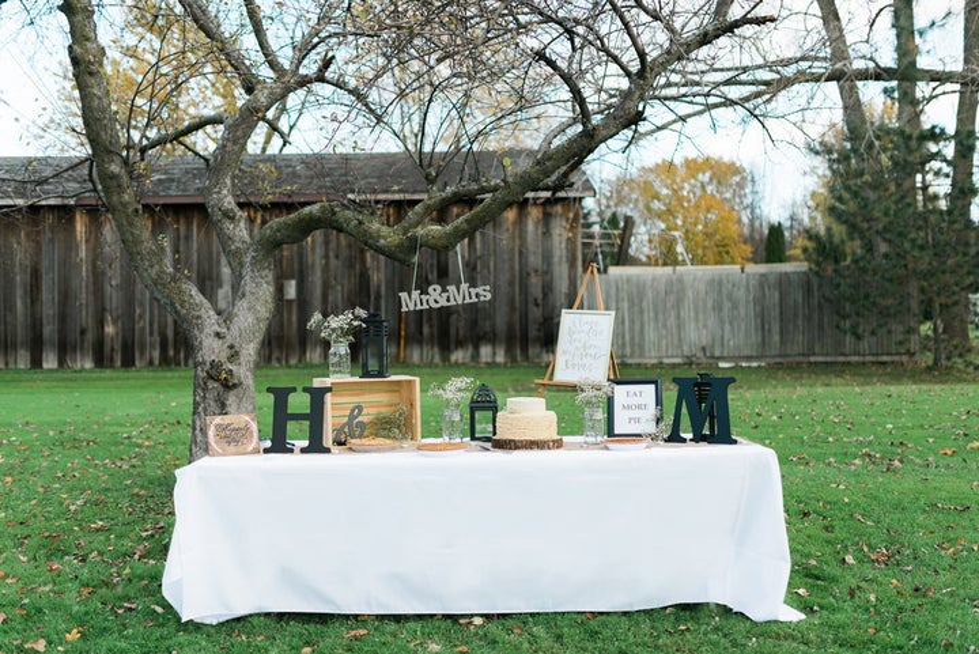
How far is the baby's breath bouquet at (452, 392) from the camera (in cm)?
505.9
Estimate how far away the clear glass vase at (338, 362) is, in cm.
556.6
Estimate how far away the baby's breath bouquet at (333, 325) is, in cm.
557.4
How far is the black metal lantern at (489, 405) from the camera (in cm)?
530.5
